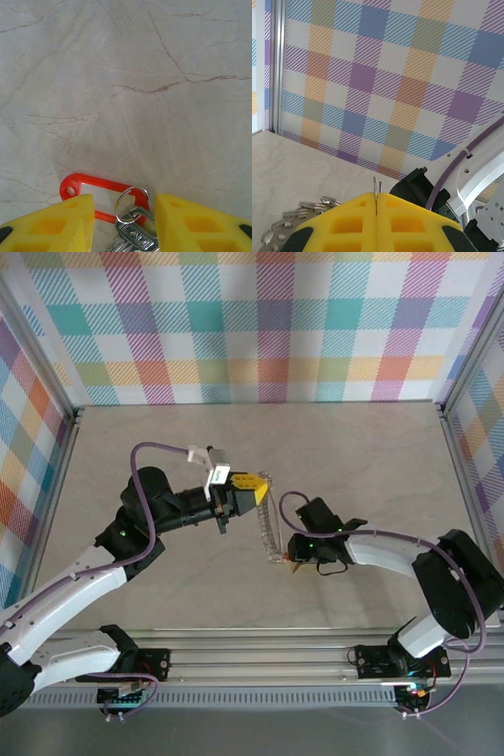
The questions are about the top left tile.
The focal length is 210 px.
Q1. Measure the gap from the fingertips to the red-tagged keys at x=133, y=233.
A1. approximately 0.8 in

